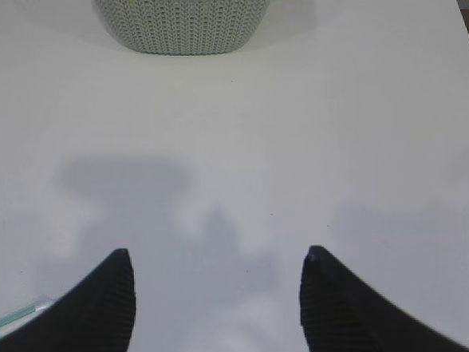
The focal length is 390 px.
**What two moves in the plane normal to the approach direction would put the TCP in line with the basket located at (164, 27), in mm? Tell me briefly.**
Approximately 35 millimetres left and 52 millimetres up.

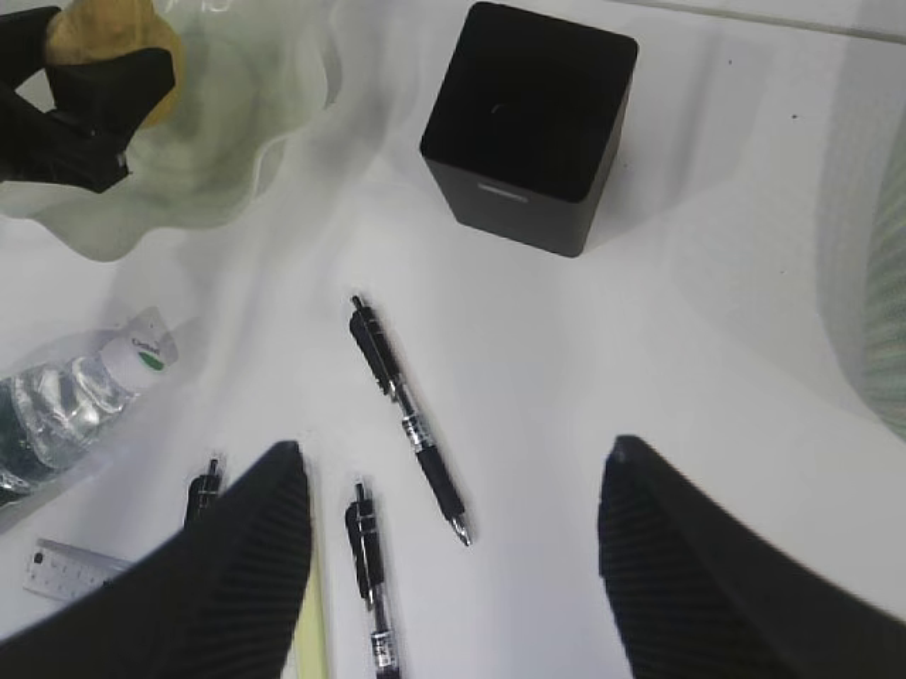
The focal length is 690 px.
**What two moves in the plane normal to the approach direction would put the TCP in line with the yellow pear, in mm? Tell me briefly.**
Approximately 148 millimetres left and 59 millimetres up.

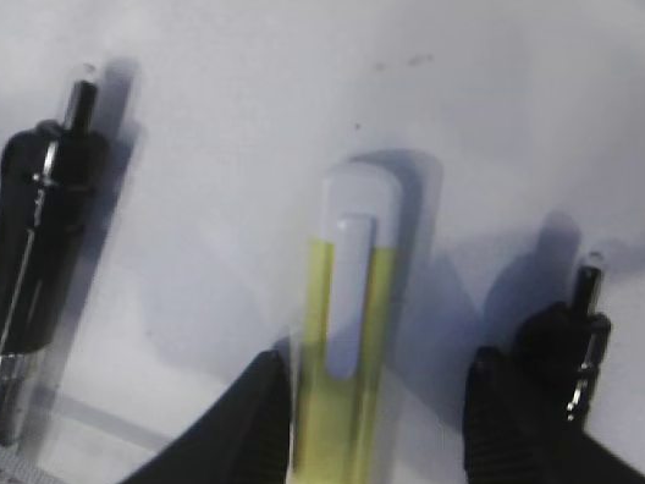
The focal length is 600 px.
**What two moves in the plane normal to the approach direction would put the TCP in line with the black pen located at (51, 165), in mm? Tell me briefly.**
Approximately 54 millimetres left and 42 millimetres up.

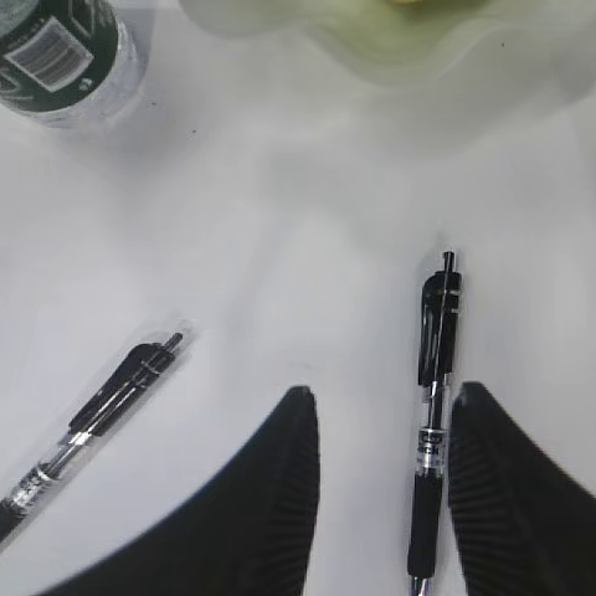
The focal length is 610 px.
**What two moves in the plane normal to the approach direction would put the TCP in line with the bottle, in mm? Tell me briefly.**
Approximately 113 millimetres left and 51 millimetres up.

